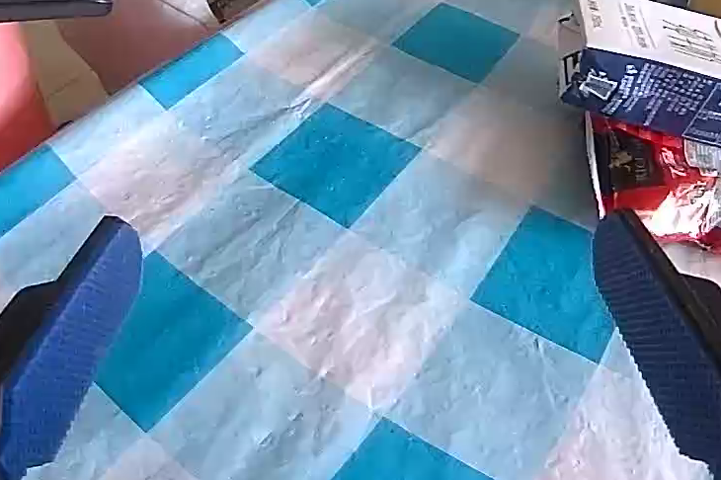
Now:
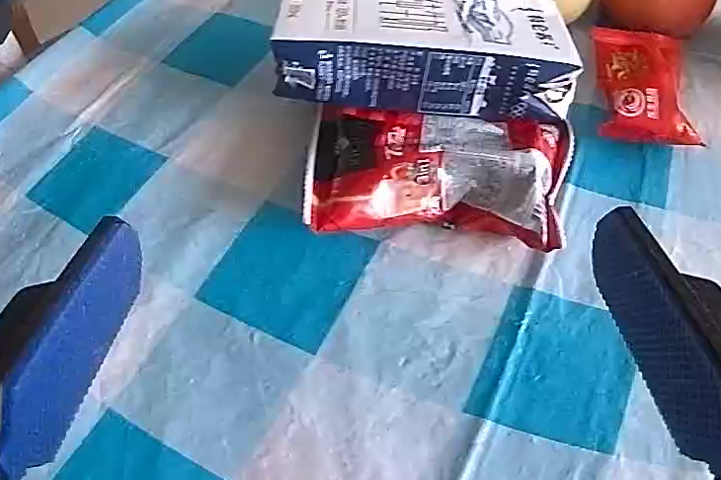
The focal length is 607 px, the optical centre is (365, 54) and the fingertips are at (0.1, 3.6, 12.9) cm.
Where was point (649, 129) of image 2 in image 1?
out of view
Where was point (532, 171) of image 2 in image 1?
out of view
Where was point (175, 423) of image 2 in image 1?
[462, 433]
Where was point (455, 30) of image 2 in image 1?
out of view
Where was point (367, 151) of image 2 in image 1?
[652, 168]
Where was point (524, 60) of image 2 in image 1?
out of view
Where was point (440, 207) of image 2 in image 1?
[702, 229]
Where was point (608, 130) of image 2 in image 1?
out of view
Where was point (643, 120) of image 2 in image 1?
out of view
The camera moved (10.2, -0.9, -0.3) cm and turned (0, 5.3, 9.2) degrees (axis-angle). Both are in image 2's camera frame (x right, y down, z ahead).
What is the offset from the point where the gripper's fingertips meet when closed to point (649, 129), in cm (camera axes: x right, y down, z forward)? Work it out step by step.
Match in image 1: out of view, so can't triangulate
Depth ≈ 25.5 cm
Right of the camera ≈ 13.0 cm
Down from the camera ≈ 3.4 cm
Offset = (right, down, depth) - fingertips = (13.0, 3.4, 25.5) - (0.1, 3.6, 12.9) = (12.9, -0.2, 12.6) cm
Between the fingers? no
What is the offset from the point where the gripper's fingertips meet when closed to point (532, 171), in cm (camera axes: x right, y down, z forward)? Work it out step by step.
Match in image 1: out of view, so can't triangulate
Depth ≈ 22.5 cm
Right of the camera ≈ 6.5 cm
Down from the camera ≈ 4.5 cm
Offset = (right, down, depth) - fingertips = (6.5, 4.5, 22.5) - (0.1, 3.6, 12.9) = (6.4, 0.9, 9.6) cm
Between the fingers? no
